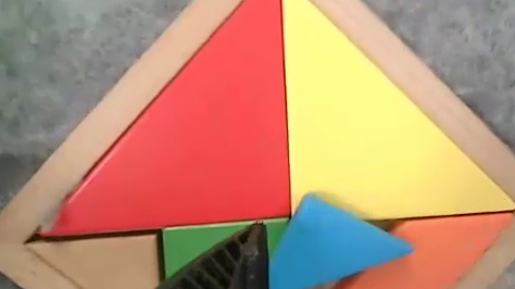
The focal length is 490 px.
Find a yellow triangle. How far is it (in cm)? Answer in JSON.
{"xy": [367, 121], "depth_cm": 13.9}
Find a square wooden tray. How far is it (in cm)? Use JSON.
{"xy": [422, 91], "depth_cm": 14.1}
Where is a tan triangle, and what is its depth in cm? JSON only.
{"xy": [113, 267], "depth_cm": 13.5}
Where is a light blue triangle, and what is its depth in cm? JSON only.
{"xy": [324, 241], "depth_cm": 13.5}
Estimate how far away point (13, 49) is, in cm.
13.5
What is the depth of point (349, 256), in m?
0.135
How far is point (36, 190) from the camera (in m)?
0.132
